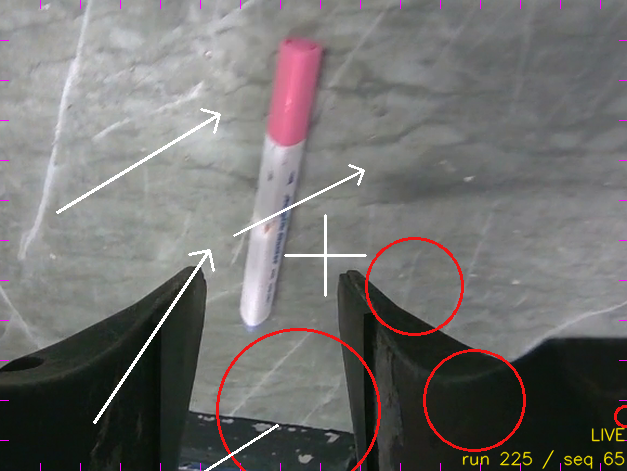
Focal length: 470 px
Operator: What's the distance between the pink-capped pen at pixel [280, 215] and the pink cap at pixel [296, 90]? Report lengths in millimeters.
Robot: 48
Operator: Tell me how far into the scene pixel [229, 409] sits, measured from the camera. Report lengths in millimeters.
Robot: 264
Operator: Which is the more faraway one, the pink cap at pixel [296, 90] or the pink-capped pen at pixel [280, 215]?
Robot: pink-capped pen
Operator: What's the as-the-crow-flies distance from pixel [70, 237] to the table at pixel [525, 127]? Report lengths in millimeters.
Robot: 175
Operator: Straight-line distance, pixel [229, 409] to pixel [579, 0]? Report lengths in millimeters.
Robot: 242
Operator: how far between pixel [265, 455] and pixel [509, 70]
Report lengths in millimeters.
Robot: 254
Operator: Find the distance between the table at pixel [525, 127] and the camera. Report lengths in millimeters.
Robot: 152
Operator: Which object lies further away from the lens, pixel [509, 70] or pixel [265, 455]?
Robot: pixel [265, 455]
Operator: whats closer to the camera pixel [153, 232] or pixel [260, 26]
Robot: pixel [260, 26]
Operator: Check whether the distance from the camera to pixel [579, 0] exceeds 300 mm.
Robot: nope
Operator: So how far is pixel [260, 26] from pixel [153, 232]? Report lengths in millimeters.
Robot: 92
